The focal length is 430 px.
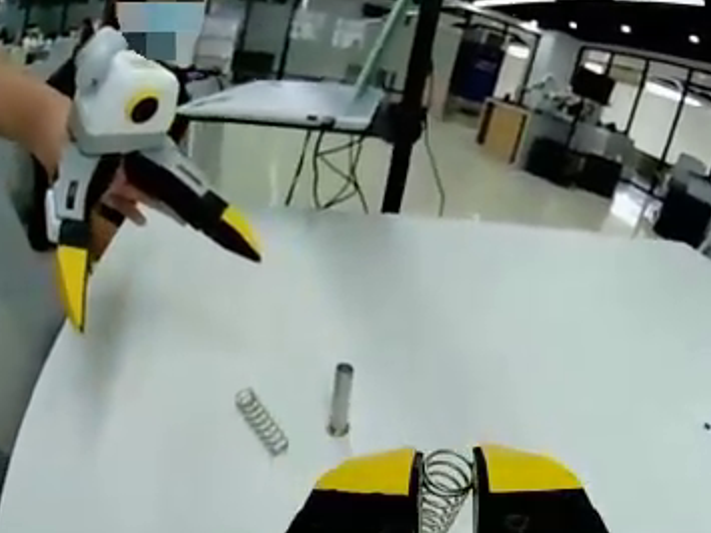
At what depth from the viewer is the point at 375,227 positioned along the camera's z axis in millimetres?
612

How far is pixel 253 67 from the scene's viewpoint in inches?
205.33

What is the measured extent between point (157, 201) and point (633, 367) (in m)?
0.496

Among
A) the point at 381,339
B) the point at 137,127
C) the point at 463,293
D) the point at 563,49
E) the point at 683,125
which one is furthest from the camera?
the point at 563,49

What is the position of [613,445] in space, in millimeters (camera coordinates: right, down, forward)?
(205, 150, 279)

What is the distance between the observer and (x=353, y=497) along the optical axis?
81 millimetres

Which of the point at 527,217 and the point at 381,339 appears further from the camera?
the point at 527,217

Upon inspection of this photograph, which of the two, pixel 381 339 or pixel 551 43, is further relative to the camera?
pixel 551 43

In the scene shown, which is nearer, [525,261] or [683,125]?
[525,261]

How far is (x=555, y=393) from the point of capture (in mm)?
336

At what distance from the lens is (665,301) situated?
543 millimetres

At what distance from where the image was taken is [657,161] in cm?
459.5

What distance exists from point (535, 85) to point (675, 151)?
7.094 ft

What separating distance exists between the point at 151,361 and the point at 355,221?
378 millimetres

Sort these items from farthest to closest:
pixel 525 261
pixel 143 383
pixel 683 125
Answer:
1. pixel 683 125
2. pixel 525 261
3. pixel 143 383

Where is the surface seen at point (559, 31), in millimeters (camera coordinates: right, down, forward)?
(2697, -3328, 4764)

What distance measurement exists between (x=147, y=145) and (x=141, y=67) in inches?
2.42

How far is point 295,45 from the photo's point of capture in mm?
5142

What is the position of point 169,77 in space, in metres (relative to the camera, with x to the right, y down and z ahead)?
(-0.134, -0.127, 0.254)

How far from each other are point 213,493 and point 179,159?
24.3 cm

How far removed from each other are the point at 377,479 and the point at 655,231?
515.6 centimetres

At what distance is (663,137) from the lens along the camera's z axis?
447.1 cm

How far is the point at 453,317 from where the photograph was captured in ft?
1.402
